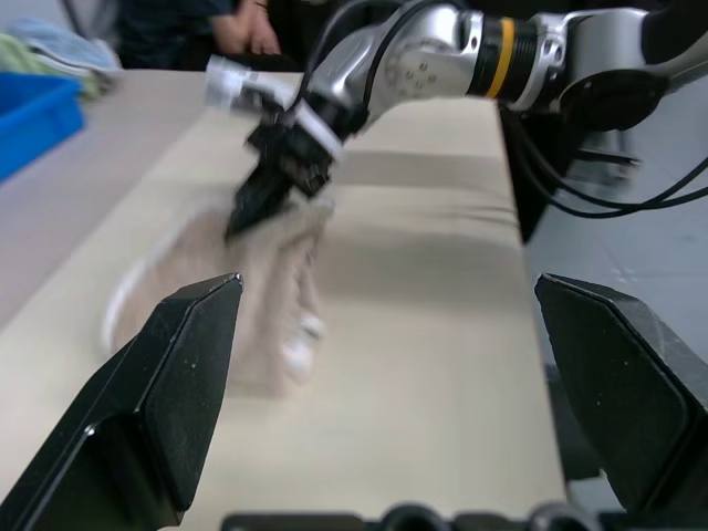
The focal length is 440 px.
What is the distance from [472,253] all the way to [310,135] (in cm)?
15.8

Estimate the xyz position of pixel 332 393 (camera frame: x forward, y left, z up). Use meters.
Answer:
(0.263, 0.012, -0.076)

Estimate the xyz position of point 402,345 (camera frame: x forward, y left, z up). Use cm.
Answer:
(28.8, -3.2, -5.1)

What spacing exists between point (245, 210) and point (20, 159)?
0.342 m

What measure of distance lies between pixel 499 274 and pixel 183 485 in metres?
0.301

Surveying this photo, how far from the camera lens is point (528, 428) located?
24.4cm

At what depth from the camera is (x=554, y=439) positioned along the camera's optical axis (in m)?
0.238

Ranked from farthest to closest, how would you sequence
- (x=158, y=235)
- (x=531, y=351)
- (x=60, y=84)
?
1. (x=60, y=84)
2. (x=158, y=235)
3. (x=531, y=351)

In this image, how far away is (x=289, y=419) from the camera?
0.251 meters

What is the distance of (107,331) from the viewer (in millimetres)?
304

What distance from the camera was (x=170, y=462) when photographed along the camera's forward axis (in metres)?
0.065

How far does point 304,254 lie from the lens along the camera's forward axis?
1.113 feet

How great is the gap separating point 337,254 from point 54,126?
16.47 inches

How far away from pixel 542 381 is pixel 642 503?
21.2cm

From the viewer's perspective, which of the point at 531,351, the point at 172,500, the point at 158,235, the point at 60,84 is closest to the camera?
the point at 172,500

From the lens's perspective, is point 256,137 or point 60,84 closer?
point 256,137

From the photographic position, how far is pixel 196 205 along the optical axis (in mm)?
414

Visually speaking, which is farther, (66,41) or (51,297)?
(66,41)

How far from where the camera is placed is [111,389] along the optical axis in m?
0.061

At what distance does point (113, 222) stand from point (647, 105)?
44.6 centimetres

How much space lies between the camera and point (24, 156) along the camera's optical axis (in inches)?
19.22

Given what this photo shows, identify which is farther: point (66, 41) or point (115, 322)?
point (66, 41)

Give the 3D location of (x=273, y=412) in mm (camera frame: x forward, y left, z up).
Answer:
(254, 46, -84)
